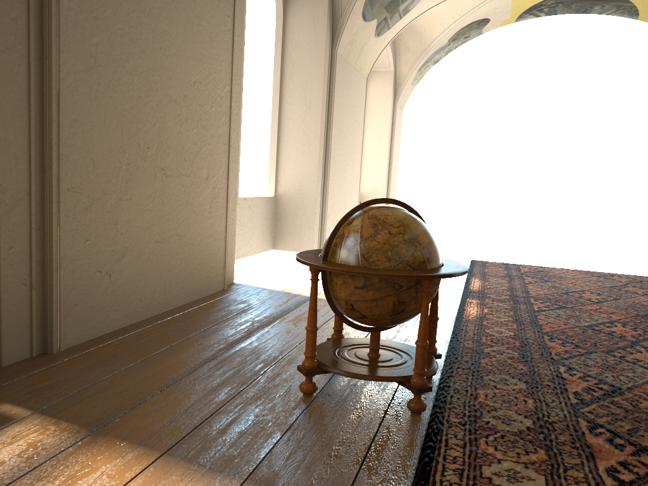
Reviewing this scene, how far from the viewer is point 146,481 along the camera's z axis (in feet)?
9.24

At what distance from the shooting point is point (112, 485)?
9.04ft

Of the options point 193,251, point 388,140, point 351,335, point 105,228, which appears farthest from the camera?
point 388,140

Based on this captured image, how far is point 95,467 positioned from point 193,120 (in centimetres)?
438

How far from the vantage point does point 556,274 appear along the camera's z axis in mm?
10697

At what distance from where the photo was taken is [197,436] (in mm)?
3317

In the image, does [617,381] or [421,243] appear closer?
[421,243]

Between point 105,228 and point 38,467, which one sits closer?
point 38,467

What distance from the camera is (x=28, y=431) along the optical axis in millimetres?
3256

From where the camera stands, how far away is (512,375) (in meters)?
4.67

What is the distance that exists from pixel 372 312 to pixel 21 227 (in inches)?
108

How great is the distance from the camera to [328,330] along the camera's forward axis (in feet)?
19.2

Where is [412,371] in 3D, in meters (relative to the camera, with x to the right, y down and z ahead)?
(0.63, 0.83, 3.99)

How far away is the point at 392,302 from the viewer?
3.83 m

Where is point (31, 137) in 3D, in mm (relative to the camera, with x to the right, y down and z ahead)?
(-2229, -890, 4283)

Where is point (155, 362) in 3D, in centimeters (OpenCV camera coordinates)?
(-137, 88, 455)

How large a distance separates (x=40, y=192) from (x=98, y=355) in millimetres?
1389

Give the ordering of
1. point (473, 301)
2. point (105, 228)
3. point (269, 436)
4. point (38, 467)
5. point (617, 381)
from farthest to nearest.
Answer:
point (473, 301) > point (105, 228) > point (617, 381) > point (269, 436) > point (38, 467)

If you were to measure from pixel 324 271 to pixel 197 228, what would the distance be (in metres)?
3.18

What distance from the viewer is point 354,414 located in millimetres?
3762

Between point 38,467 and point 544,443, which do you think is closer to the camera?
point 38,467

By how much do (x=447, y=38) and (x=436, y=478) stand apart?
17.5 m

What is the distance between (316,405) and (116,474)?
1437 mm
